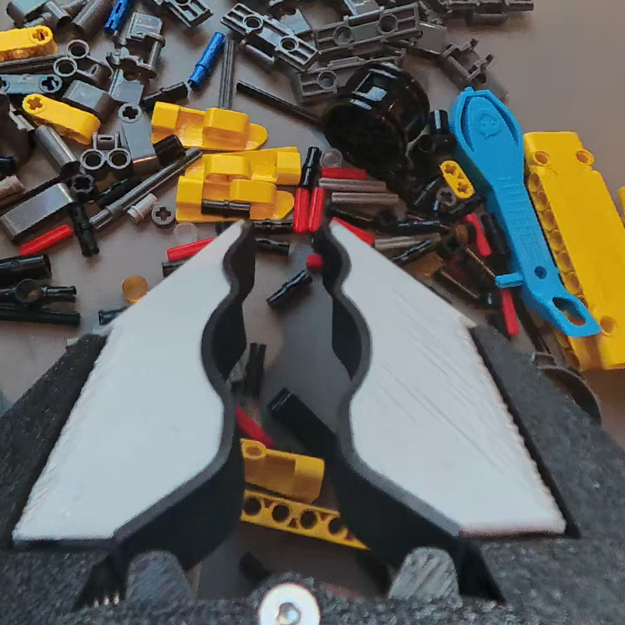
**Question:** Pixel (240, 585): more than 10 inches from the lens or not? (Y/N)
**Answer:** N

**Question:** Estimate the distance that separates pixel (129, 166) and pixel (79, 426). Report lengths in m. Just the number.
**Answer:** 0.111

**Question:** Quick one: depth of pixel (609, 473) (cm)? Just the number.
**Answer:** 7.4

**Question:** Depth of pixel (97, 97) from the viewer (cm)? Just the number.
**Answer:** 16.6

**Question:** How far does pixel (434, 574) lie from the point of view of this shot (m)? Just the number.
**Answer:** 0.061

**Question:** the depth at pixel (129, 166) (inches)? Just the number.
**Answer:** 6.4

